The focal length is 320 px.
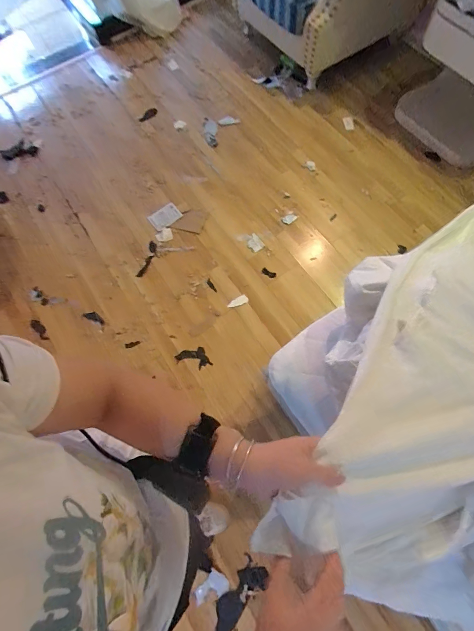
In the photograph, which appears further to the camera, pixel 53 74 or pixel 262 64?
pixel 262 64

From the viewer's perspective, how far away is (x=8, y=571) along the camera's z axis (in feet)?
0.615

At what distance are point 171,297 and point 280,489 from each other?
1.288 metres

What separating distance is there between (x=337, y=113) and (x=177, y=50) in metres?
1.022

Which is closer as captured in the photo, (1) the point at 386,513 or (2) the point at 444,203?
(1) the point at 386,513

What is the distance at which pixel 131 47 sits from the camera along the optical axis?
6.471ft

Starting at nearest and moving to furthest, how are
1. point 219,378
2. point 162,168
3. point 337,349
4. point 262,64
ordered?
point 337,349 → point 219,378 → point 162,168 → point 262,64

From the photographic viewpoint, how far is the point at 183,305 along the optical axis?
1.565 m

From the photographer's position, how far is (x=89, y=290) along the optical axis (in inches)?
61.33

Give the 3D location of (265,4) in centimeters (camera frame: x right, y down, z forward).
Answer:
(16.3, -175.4, 186.0)

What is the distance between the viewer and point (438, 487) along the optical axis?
1.517 feet

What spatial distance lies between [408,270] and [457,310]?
0.477 ft

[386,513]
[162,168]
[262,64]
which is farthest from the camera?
[262,64]

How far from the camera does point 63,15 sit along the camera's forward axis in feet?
5.021

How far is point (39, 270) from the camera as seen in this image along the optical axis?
158.8 centimetres

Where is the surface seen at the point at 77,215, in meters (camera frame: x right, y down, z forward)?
(-0.783, -0.490, 1.639)

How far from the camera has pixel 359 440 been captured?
16.13 inches

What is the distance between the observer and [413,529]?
1.542 feet

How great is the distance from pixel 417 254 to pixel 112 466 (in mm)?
813

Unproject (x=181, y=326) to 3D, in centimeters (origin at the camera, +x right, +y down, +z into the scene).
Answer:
(-25.8, 5.5, 153.9)

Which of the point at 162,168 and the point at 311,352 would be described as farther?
the point at 162,168

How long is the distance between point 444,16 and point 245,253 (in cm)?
145.0

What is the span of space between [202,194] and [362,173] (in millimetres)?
936
